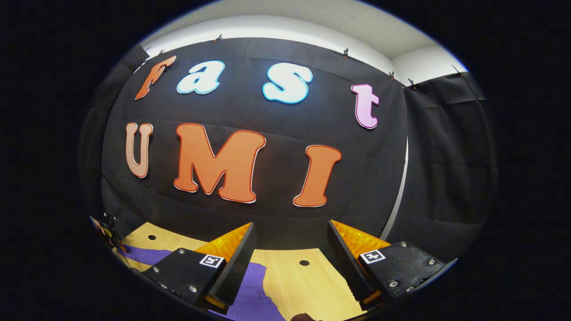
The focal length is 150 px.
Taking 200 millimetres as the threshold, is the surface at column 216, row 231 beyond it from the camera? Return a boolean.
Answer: true
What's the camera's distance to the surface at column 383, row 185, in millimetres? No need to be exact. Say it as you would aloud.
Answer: six hundred fifty-nine millimetres
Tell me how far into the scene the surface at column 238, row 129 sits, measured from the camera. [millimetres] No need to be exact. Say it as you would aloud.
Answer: four hundred seventy-one millimetres
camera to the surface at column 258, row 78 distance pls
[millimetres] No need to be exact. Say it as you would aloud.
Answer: four hundred sixty-three millimetres
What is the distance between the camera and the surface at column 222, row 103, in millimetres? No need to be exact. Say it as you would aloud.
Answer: four hundred forty-eight millimetres
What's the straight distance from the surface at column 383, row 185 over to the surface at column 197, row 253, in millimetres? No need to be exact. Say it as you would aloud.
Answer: eight hundred fifty-one millimetres
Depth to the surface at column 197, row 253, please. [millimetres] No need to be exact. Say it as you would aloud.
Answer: sixty-two millimetres
